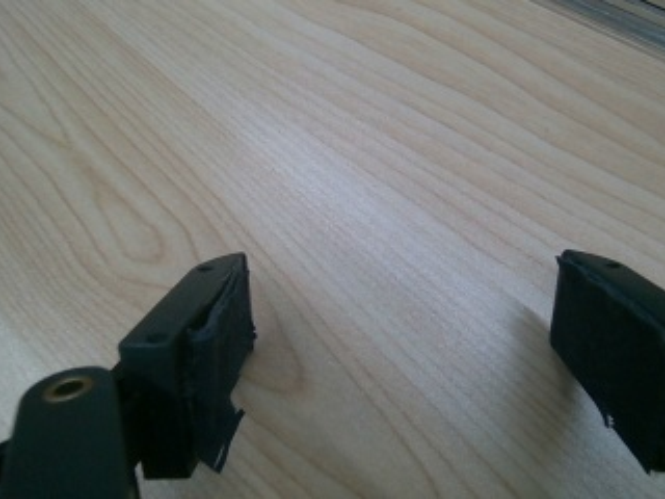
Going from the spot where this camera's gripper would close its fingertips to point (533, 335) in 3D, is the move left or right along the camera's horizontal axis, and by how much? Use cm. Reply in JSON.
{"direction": "right", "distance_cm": 3.0}

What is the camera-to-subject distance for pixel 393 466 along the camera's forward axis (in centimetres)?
9.0

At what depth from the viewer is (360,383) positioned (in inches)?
3.91

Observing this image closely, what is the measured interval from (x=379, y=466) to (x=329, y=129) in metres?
0.094

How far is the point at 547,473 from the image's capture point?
0.286ft

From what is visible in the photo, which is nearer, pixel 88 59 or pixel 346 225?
pixel 346 225

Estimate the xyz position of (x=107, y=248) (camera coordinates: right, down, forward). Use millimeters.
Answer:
(-58, 0, 121)

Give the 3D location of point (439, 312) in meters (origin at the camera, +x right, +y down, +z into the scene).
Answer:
(0.026, 0.015, 0.106)

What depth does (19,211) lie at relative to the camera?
129mm

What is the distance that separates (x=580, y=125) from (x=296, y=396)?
115 mm

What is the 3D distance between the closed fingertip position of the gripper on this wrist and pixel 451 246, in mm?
16

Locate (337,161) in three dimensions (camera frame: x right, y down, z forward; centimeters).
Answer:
(0.2, -2.6, 13.1)

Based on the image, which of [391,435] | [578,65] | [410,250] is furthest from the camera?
[578,65]

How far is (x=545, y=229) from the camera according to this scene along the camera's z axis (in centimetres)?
11.6

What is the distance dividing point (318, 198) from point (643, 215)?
0.289ft

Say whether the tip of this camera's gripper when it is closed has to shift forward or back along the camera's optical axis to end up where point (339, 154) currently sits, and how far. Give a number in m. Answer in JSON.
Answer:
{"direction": "forward", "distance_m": 0.021}

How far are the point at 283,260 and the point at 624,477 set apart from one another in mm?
88

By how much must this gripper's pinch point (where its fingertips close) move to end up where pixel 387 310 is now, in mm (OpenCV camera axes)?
(-4, 8, -4)

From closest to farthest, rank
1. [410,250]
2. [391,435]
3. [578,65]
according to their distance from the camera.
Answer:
[391,435] → [410,250] → [578,65]

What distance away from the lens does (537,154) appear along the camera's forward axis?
0.128 metres

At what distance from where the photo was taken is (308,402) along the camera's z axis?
3.86 inches

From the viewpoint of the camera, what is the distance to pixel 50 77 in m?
0.157

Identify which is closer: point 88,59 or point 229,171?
point 229,171

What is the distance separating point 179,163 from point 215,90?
0.031 meters

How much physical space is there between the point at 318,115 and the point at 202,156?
0.037 meters

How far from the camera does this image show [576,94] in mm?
140

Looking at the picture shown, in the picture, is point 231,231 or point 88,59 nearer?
point 231,231
